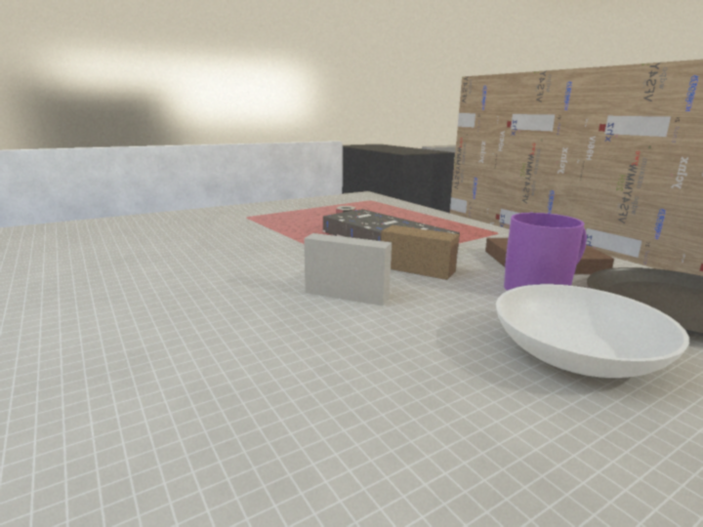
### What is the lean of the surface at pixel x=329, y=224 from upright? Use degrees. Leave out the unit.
0

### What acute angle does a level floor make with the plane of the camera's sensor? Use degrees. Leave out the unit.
71

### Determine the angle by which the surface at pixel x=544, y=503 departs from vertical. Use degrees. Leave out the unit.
90

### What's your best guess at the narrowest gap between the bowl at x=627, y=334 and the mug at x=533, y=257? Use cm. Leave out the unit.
4

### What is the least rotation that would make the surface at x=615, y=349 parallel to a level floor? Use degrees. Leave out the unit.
1

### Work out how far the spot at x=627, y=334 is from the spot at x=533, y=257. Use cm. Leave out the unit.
11

